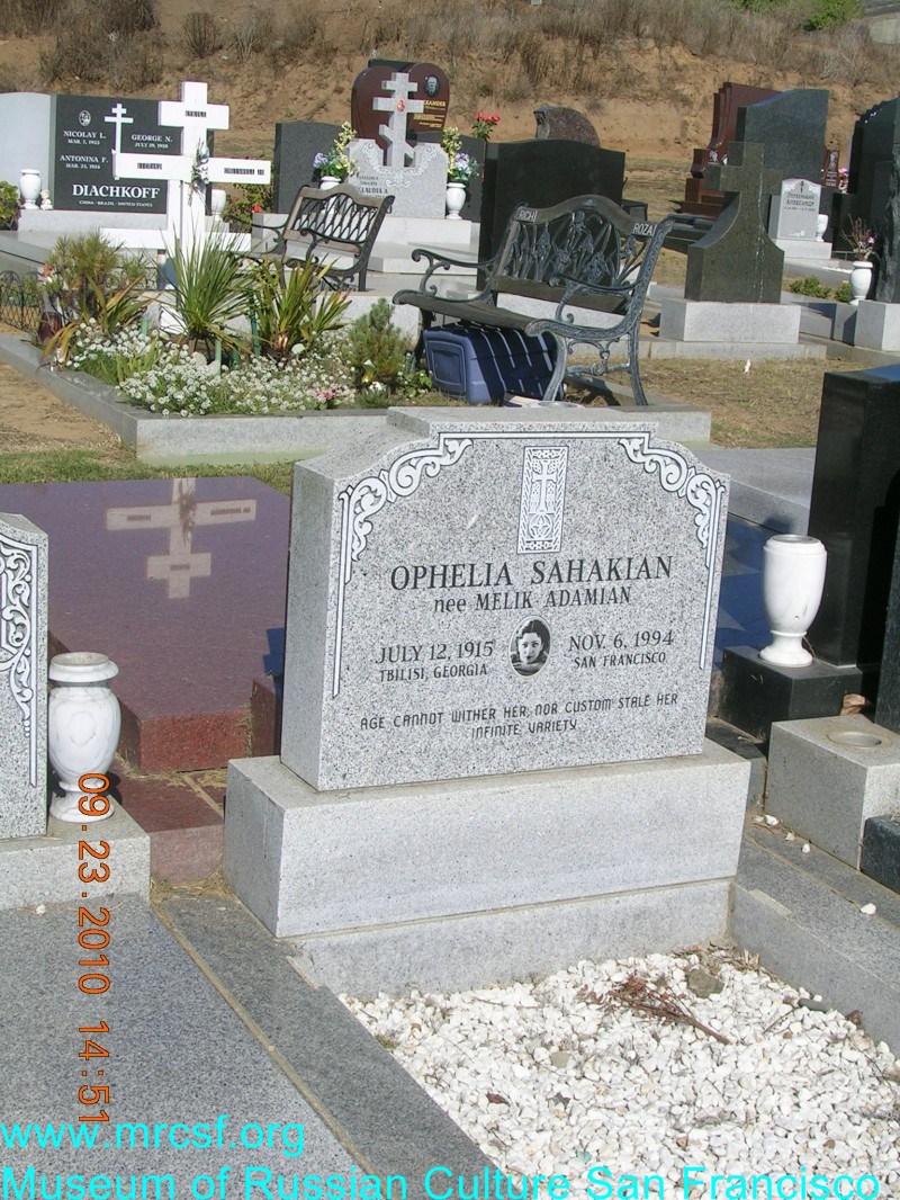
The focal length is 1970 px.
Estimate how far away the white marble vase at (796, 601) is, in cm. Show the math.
Edge pixels: (796, 534), (791, 668)
Actual size: about 28.3 cm
Size in the image = sqrt((796 - 791)^2 + (668 - 534)^2) = 134 px
Distance = focal length * actual size / size in the image = 1970 * 28.3 / 134 = 416.1 cm
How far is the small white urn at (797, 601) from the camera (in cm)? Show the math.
Edge pixels: (795, 534), (789, 668)
Actual size: about 28.3 cm
Size in the image = sqrt((795 - 789)^2 + (668 - 534)^2) = 134 px
Distance = focal length * actual size / size in the image = 1970 * 28.3 / 134 = 416.1 cm
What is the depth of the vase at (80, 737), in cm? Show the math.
Edge pixels: (84, 652), (84, 823)
Actual size: about 29.1 cm
Size in the image = 823 - 652 = 171 px
Distance = focal length * actual size / size in the image = 1970 * 29.1 / 171 = 335.2 cm
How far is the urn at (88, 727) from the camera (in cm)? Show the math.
Edge pixels: (84, 652), (84, 823)
Actual size: about 29.1 cm
Size in the image = 823 - 652 = 171 px
Distance = focal length * actual size / size in the image = 1970 * 29.1 / 171 = 335.2 cm
